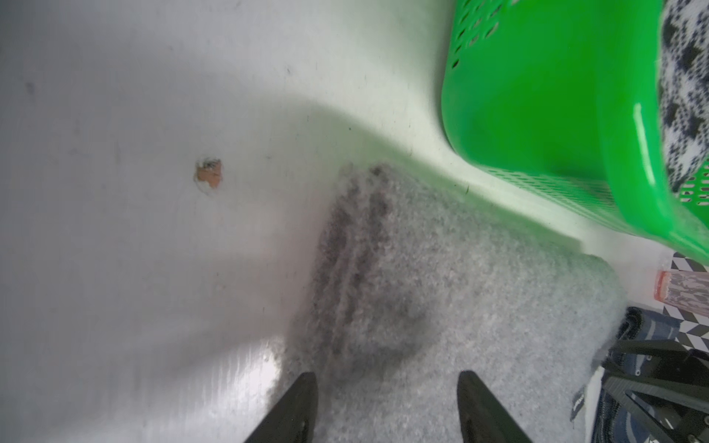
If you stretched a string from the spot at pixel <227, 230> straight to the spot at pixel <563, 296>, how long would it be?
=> approx. 8.3 inches
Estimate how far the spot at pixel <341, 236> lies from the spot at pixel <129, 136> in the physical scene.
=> approx. 3.4 inches
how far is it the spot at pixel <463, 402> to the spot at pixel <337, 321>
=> approx. 2.2 inches
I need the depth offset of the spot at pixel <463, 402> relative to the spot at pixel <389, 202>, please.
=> approx. -0.9 inches
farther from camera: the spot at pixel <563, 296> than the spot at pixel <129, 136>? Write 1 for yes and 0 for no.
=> 1
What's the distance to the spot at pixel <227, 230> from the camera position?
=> approx. 4.1 inches
